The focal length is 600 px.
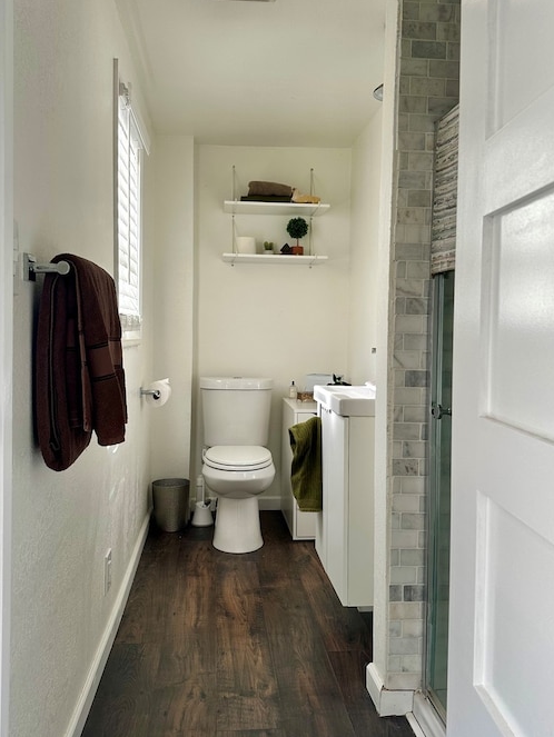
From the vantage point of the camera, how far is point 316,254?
3796mm

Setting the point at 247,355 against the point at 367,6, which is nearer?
the point at 367,6

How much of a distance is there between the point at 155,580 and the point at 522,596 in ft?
7.62

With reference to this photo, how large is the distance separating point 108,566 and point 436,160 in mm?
1744

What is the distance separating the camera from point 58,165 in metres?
1.42

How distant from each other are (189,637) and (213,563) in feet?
2.38

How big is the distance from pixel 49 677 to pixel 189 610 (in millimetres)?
1139

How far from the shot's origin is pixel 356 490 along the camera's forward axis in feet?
7.63

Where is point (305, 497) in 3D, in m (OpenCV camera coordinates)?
(0.13, 0.60, 2.80)

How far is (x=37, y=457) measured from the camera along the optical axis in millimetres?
1271

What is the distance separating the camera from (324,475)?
2.69m

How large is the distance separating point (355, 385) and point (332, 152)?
1.49 m

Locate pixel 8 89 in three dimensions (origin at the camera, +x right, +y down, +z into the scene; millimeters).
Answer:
(-448, -466, 972)

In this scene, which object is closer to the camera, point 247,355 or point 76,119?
point 76,119

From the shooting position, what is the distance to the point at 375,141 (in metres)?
3.17

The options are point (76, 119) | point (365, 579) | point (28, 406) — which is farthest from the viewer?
point (365, 579)

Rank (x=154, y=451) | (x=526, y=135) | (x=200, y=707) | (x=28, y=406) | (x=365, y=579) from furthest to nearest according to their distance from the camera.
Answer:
1. (x=154, y=451)
2. (x=365, y=579)
3. (x=200, y=707)
4. (x=28, y=406)
5. (x=526, y=135)

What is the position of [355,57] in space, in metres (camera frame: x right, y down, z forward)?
(0.33, -1.33, 2.50)

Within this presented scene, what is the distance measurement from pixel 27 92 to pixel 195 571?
231cm

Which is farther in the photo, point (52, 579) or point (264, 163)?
point (264, 163)

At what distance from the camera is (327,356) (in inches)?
152

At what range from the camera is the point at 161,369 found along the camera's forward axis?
3673 millimetres

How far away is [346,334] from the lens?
385 centimetres
